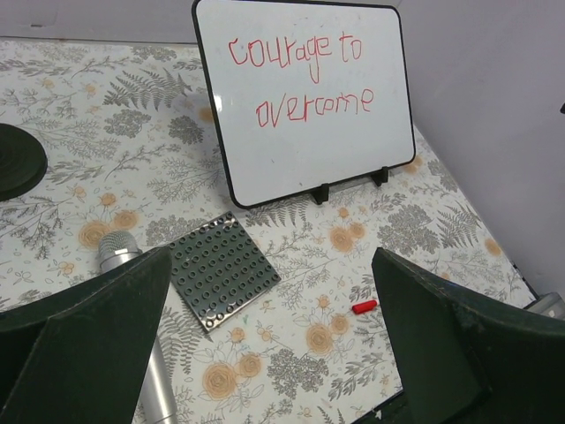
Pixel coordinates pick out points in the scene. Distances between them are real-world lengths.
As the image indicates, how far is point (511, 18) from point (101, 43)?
775mm

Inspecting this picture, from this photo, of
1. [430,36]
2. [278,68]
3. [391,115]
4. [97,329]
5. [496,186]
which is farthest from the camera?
[430,36]

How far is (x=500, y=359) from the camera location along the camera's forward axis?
0.217 ft

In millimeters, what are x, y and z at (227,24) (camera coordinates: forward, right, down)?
(480, -67, -266)

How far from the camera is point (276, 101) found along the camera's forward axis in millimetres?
530

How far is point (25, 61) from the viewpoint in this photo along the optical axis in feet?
1.747

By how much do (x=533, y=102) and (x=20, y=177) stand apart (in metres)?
0.871

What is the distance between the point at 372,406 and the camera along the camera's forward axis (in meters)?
0.458

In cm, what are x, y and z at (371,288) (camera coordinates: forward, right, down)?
(55.2, 15.3, 11.7)

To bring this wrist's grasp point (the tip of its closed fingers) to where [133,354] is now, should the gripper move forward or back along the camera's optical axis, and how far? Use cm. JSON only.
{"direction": "back", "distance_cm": 3.4}

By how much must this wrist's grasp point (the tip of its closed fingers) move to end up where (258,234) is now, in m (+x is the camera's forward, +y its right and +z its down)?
(0.377, -0.025, 0.011)

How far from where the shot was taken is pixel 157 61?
0.634 metres

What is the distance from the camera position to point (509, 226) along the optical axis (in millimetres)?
748

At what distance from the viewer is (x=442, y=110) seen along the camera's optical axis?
0.820m

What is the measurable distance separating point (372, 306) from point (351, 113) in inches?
13.00

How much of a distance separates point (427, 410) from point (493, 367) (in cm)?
3.9

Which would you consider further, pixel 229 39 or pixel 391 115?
pixel 391 115

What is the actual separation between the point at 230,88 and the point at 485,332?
0.478m

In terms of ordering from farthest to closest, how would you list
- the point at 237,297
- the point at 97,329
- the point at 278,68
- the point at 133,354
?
the point at 278,68 > the point at 237,297 > the point at 133,354 > the point at 97,329

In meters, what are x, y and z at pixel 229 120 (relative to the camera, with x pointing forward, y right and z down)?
(0.493, -0.065, -0.135)

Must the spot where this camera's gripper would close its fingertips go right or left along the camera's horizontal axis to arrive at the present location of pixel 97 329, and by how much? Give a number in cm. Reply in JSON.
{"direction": "left", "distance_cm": 4.6}

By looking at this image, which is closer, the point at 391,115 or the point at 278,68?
the point at 278,68

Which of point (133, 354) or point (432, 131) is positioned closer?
point (133, 354)

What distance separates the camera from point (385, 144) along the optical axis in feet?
2.163

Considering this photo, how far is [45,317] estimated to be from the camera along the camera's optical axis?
78mm

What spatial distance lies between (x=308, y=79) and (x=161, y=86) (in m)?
0.259

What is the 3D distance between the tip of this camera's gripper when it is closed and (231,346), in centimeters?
32.3
